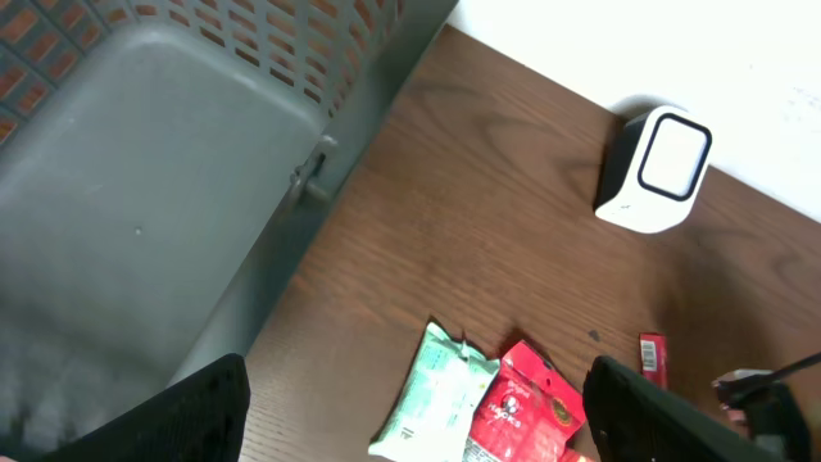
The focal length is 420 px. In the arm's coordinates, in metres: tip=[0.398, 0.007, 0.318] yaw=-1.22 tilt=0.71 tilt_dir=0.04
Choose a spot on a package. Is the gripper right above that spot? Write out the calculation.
Package: at (423, 436)
Spot straight below the gripper: (326, 334)
Gap right in the image ≈ 0.090 m
Gap up in the image ≈ -0.091 m
Image right, in the arm's axes = (cos(yaw), sin(yaw)) = (cos(-1.22), sin(-1.22)) = (0.344, -0.939)
Image up, in the arm's axes = (-sin(yaw), cos(yaw)) = (0.939, 0.344)
Move = gap right × image right + gap up × image up = 0.090 × (0.344, -0.939) + (-0.091) × (0.939, 0.344) = (-0.054, -0.116) m
New position = tip + move = (0.398, 0.007) + (-0.054, -0.116) = (0.344, -0.109) m
Length of the move = √((-0.054)² + (-0.116)²) = 0.128 m
Lined up (within 0.02 m)? 0.128 ≥ 0.02, so no
